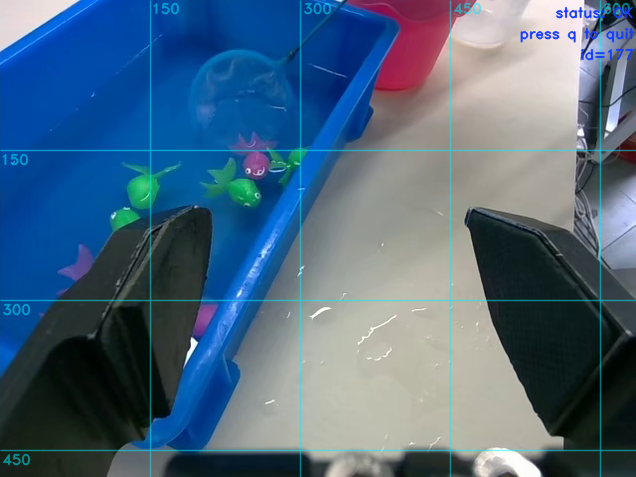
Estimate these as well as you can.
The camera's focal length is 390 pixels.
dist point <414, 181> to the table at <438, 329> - 128mm
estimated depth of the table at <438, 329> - 251mm
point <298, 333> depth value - 241mm
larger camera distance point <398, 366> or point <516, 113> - point <516, 113>
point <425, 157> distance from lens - 340mm
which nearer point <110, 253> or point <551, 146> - point <110, 253>
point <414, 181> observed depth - 323mm
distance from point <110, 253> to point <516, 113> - 417mm
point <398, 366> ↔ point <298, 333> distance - 64mm
